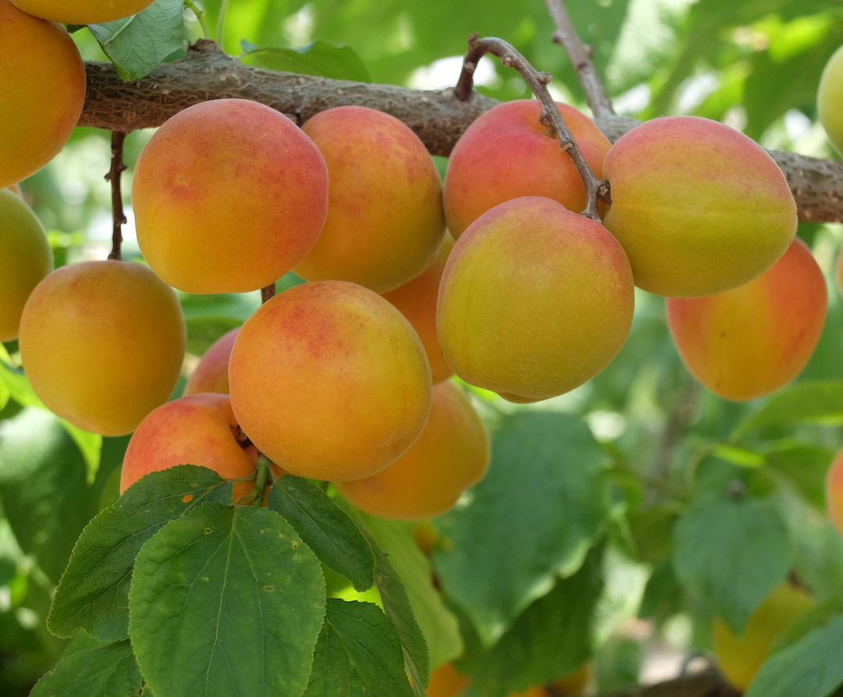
Give me a length estimate for the fruit stem at (x=546, y=108).

It's 5.2 cm long.

open gripper how much for the apricot at (x=533, y=301)?

I'd estimate 4.3 cm.

please estimate depth for the fruit stem at (x=546, y=108)

Depth: 29.3 cm.

